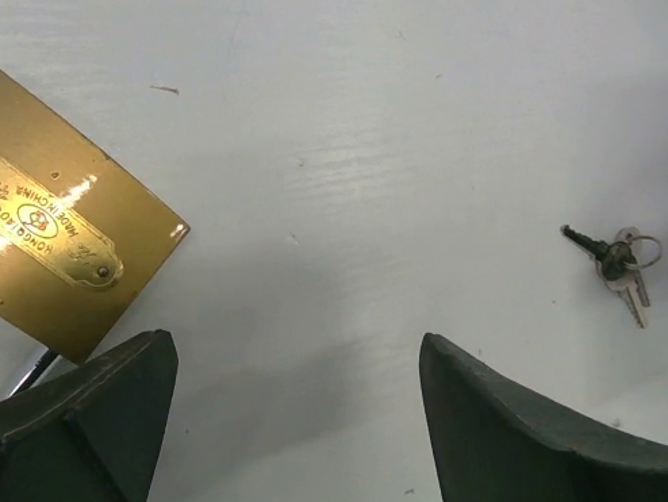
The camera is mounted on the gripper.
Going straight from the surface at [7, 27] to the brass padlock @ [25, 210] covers 6 cm.
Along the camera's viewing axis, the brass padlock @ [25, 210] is 13 cm out.
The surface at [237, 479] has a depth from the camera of 17 cm.
